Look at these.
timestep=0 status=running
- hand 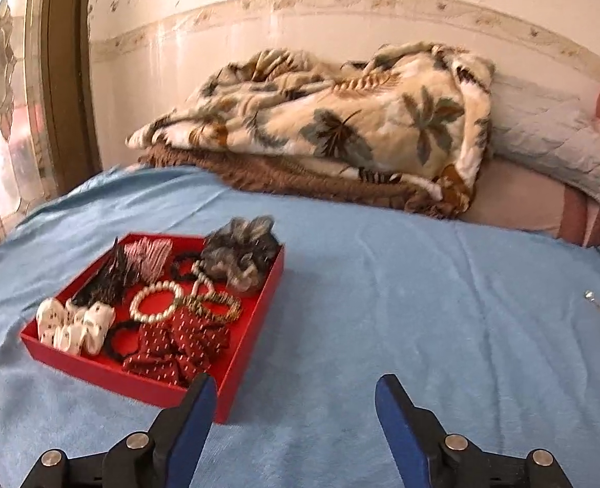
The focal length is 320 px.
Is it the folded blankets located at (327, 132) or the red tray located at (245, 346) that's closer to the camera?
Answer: red tray
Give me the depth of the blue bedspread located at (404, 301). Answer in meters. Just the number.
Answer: 0.357
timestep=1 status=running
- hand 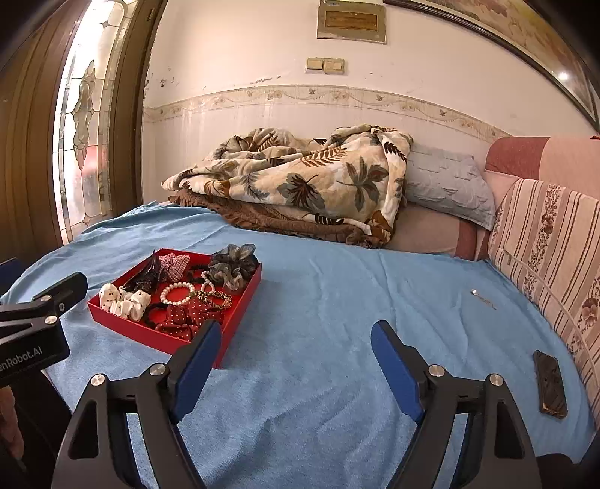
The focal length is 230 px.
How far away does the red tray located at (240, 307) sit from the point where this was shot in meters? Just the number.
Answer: 0.330
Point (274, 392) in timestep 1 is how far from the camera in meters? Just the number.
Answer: 0.226
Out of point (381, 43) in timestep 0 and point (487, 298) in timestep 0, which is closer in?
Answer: point (487, 298) in timestep 0
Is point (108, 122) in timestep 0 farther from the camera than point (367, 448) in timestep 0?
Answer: Yes.
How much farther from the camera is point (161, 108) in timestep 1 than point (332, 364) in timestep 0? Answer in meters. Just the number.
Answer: 0.725
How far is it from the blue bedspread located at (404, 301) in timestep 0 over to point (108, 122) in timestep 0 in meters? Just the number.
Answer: 1.373
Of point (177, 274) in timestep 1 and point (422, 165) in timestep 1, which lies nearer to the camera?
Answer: point (177, 274) in timestep 1
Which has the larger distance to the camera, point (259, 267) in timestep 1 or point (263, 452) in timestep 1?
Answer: point (259, 267) in timestep 1
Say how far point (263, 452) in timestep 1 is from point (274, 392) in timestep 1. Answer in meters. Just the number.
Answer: 0.075
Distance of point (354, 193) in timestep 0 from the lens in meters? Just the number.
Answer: 0.644
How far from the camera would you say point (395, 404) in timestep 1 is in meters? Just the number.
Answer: 0.213
